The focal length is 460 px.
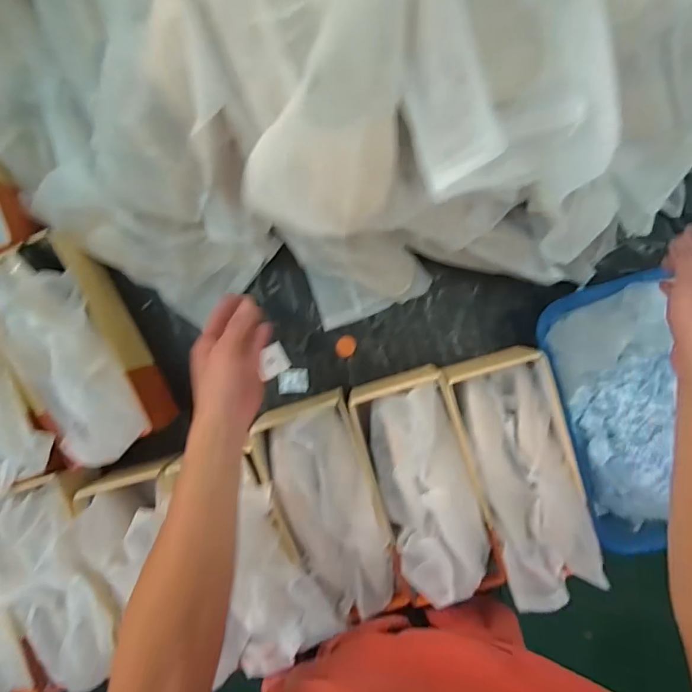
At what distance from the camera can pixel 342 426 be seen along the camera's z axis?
57.4 centimetres

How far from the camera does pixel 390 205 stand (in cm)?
41.5

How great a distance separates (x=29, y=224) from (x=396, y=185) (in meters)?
0.485

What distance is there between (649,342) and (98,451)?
2.303 ft

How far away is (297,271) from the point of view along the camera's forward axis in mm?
644

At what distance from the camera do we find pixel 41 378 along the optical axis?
0.574 m

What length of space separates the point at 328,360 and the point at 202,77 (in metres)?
0.380

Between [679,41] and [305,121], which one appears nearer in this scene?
[305,121]

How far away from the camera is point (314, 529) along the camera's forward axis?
1.923 ft

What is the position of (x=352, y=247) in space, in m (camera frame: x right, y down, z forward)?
(0.008, -0.120, 0.561)

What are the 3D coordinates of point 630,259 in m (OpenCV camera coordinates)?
(0.386, -0.118, 0.626)

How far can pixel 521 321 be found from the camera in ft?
2.112

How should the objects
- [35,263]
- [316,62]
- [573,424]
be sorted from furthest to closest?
[573,424]
[35,263]
[316,62]

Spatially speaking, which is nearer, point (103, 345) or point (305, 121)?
point (305, 121)

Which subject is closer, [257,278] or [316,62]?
[316,62]

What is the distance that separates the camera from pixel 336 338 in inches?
25.76

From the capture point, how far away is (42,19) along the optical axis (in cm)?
43.8

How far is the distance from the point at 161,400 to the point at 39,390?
0.145m

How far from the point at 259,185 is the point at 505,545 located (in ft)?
1.655

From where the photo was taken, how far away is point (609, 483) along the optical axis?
58.6 cm

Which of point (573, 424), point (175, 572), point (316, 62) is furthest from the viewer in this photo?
point (573, 424)

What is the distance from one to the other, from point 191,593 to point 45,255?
43.2cm

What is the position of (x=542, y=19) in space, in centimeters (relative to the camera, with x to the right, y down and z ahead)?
(14.4, -23.9, 33.7)
